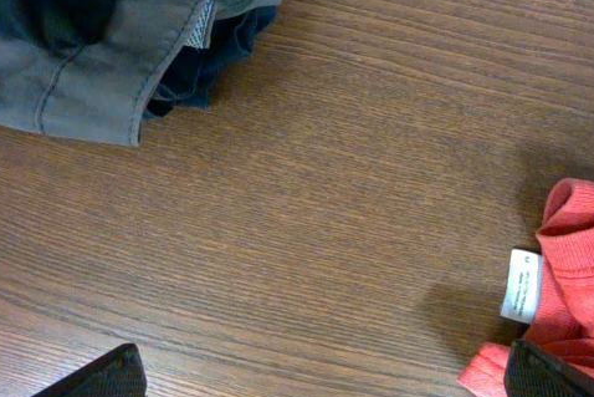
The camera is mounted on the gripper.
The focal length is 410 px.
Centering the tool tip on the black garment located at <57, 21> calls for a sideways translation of 9.6cm to the left.
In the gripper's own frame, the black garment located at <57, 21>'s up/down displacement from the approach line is 7.3cm up.
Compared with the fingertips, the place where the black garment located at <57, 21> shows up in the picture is higher.
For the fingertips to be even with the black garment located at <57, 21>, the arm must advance 8.8cm.
